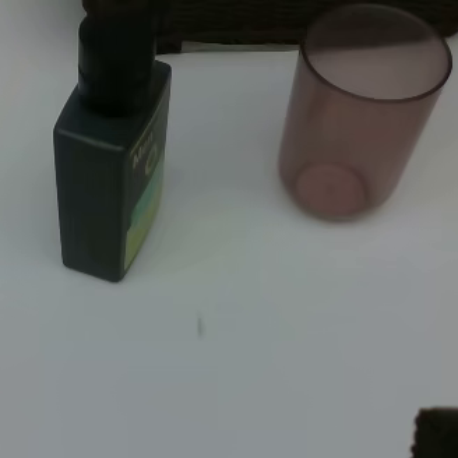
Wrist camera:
Turn this photo 90° to the right: does the cup end up below or above the pump bottle located at (113, 179)? Below
If the cup tows the pump bottle located at (113, 179) behind it, which way is the pair heading in the image, right or left? Right
